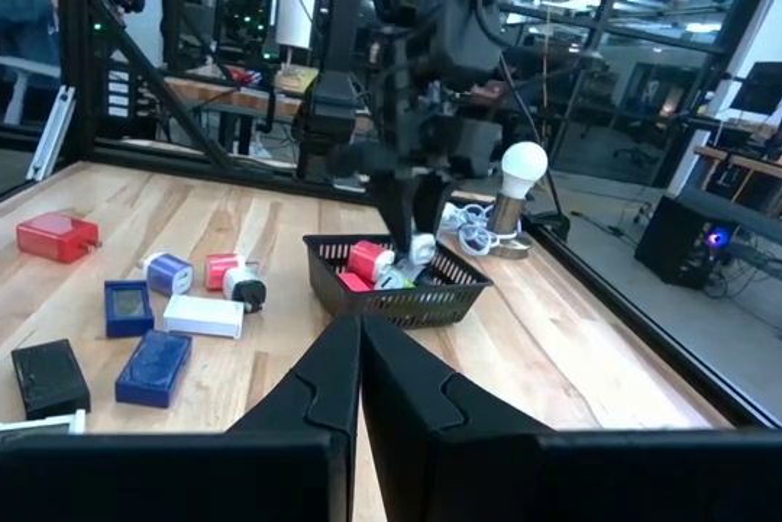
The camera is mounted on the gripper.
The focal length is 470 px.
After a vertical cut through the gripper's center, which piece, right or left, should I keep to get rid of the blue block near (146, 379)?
right
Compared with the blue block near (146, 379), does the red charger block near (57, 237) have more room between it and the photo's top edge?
no
